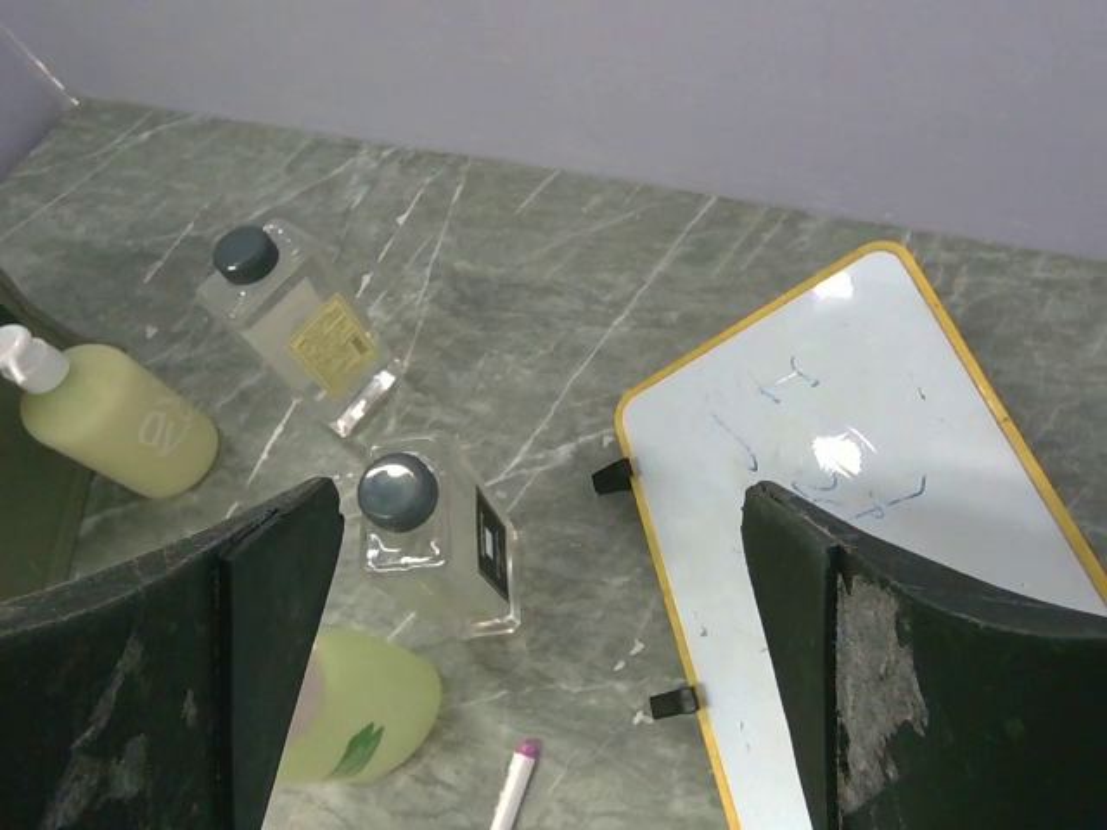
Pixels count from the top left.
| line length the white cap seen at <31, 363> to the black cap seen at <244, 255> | 15.2 cm |
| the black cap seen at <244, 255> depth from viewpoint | 39.3 cm |
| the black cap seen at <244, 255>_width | 3.5 cm |
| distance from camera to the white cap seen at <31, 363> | 40.9 cm |
